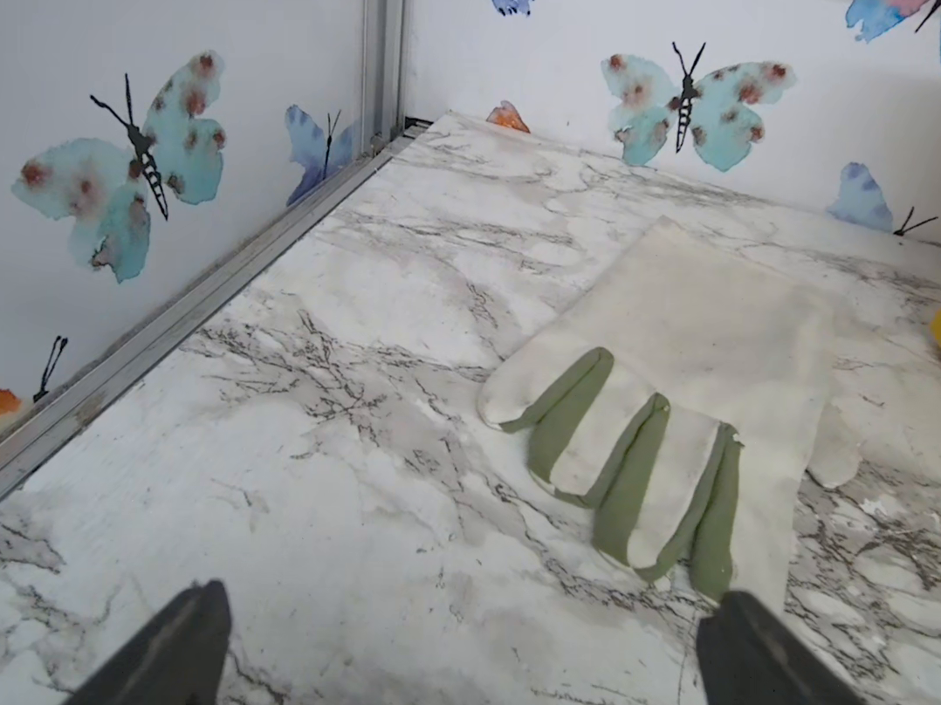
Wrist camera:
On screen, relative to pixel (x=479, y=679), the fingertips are higher.
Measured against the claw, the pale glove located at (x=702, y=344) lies right.
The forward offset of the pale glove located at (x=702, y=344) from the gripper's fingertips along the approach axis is 22.4 centimetres.
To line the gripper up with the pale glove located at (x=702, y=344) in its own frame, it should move 14.0 centimetres to the right and 9.5 centimetres down.
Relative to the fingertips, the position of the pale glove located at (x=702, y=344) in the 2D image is higher.
